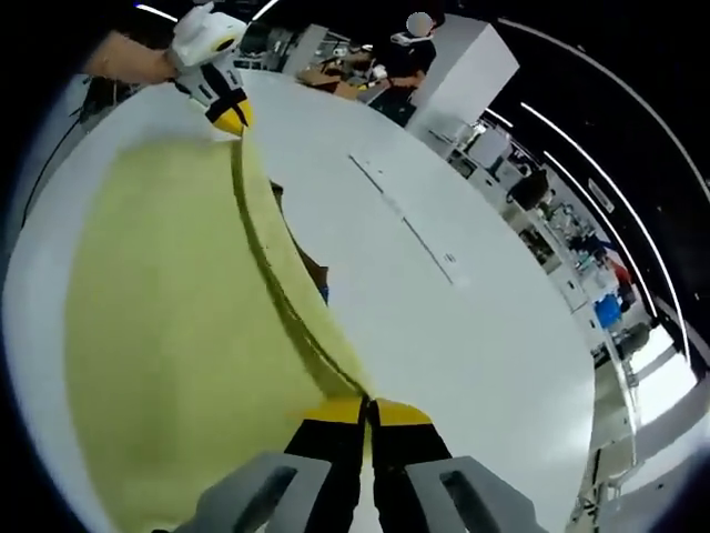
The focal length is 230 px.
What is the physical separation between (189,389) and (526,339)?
39.1 centimetres

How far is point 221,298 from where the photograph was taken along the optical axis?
0.422ft

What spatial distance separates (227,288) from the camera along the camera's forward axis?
13.3 cm

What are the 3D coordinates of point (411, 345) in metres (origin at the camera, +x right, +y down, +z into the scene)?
(0.037, 0.047, 0.183)

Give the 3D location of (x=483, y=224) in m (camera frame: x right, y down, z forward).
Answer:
(0.282, -0.150, 0.496)

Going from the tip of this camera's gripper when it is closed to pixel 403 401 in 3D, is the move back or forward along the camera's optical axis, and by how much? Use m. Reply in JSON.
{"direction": "forward", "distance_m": 0.022}

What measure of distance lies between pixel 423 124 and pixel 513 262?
243.2cm

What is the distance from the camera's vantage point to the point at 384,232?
261mm

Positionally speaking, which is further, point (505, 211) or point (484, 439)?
point (505, 211)

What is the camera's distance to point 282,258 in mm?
160

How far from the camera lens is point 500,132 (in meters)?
1.525

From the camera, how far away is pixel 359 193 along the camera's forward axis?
0.958 feet

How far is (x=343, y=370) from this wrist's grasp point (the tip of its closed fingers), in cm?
2.5

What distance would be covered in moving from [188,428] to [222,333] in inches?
2.41

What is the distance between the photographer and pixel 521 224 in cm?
340.0

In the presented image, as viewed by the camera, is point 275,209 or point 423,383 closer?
point 423,383

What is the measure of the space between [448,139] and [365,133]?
1.982 m

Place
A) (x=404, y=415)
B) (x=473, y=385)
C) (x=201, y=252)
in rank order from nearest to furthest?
(x=404, y=415)
(x=201, y=252)
(x=473, y=385)

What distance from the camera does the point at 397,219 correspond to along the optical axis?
0.296 metres

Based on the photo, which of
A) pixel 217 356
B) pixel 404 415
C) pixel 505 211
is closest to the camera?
pixel 404 415

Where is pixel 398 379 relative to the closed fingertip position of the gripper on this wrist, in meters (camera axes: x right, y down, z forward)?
(0.013, 0.010, 0.032)

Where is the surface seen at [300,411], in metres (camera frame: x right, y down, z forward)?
(-0.035, 0.068, 0.113)

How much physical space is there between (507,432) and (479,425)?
0.049 metres

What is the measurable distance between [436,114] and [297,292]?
2821mm

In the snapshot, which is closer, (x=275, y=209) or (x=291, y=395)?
(x=291, y=395)

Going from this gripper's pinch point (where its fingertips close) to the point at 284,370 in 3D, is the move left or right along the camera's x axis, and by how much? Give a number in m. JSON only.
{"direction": "left", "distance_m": 0.058}

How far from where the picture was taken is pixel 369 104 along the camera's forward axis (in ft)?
3.713
